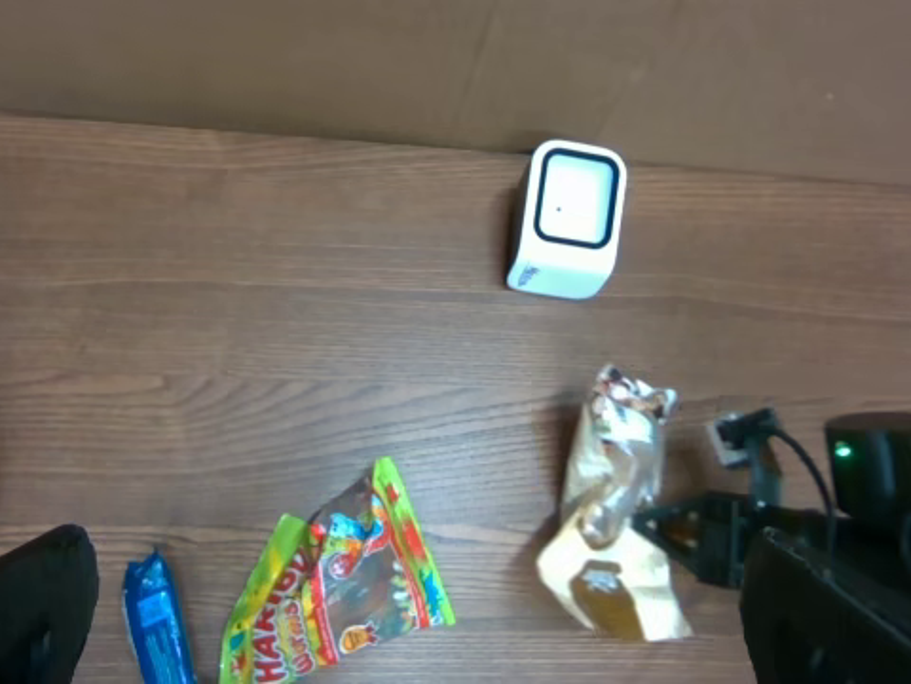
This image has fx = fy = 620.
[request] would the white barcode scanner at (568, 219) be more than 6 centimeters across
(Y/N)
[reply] Y.
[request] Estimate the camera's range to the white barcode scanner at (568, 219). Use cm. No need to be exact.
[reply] 55 centimeters.
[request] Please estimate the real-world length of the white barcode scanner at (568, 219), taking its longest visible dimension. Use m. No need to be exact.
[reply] 0.14 meters.
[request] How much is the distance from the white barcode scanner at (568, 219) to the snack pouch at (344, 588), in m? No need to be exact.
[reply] 0.36 meters.
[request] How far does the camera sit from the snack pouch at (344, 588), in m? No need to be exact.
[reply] 0.44 meters.
